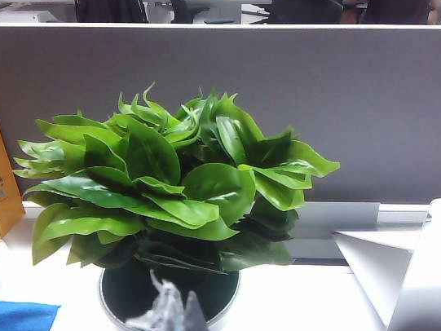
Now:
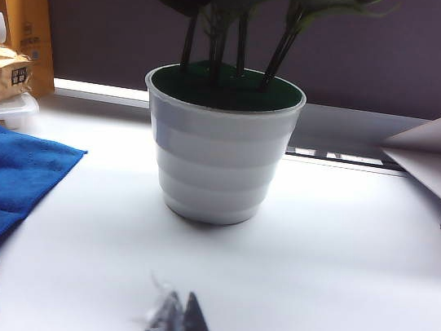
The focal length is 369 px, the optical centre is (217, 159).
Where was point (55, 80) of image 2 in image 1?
[24, 203]
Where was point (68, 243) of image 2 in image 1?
out of view
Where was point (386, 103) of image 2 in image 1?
[335, 189]
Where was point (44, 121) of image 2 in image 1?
[18, 266]
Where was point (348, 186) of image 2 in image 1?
[301, 301]
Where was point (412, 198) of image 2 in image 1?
[358, 307]
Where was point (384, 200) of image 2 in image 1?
[333, 316]
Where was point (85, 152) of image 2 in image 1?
[59, 307]
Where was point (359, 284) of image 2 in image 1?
out of view
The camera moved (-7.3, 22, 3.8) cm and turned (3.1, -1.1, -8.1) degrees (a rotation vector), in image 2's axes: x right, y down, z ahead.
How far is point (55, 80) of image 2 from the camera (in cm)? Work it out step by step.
Match in image 1: (24, 203)
Lens distortion: small
Corrected for the turn = (24, 203) rotated by (-3.1, 1.1, 8.1) degrees = (26, 196)
Disparity in y = 196 - 80 = 116 px
Pixels from centre = 196 - 159 = 37 px
Depth = (focal length × move down - pixels from centre × move ahead) / disparity = (369 × 22 - 37 × 3.8) / 116 = (8118 - 140.6) / 116 = 7977.4 / 116 = 68.8 cm
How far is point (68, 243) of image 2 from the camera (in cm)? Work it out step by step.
Match in image 1: out of view, so can't triangulate
Estimated depth ≈ 34.2 cm
